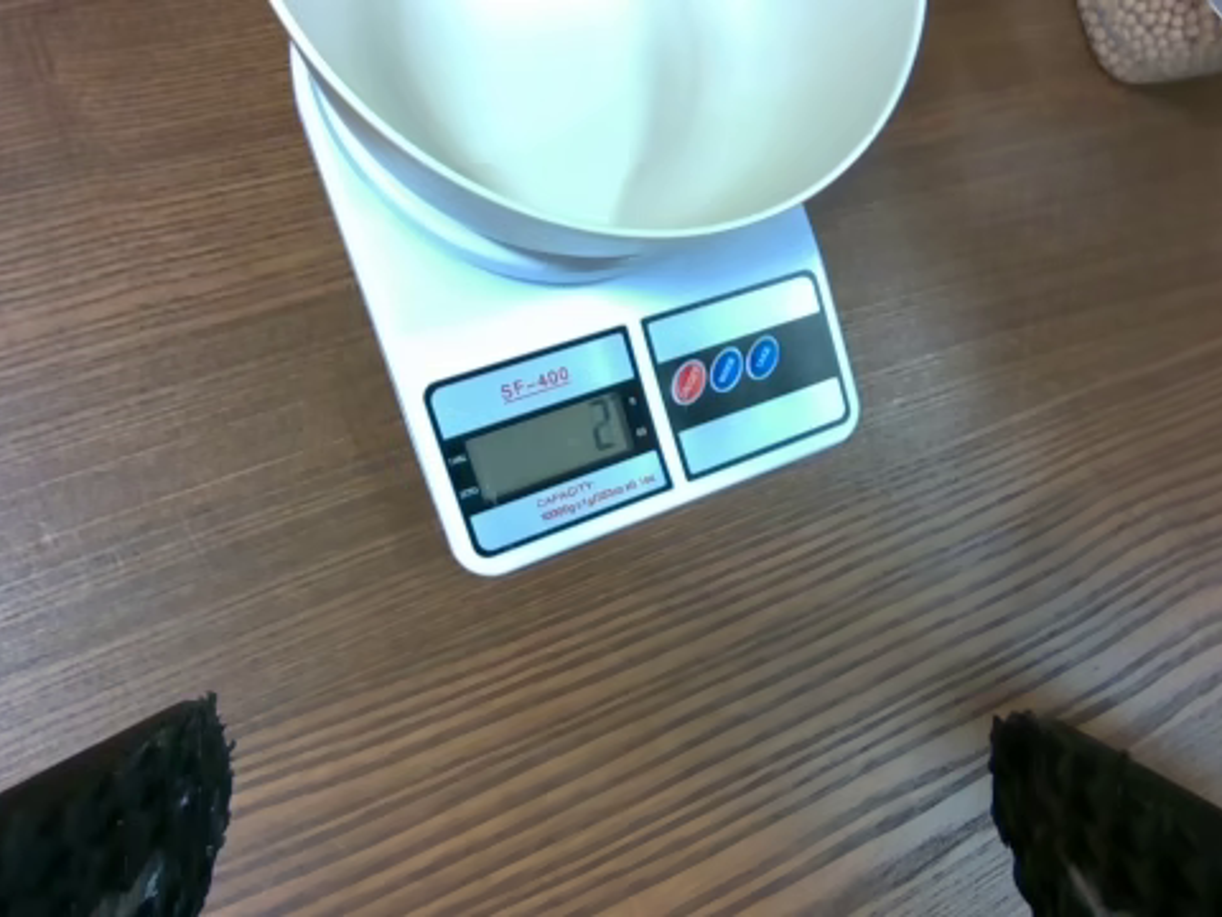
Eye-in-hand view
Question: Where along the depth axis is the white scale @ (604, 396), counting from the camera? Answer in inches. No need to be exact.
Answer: Approx. 10 in

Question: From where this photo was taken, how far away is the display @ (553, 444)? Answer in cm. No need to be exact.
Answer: Approx. 26 cm

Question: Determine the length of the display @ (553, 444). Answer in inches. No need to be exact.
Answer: Approx. 2 in

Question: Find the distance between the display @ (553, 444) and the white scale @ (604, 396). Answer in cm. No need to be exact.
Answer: Approx. 2 cm

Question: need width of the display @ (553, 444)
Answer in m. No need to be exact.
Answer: Approx. 0.02 m

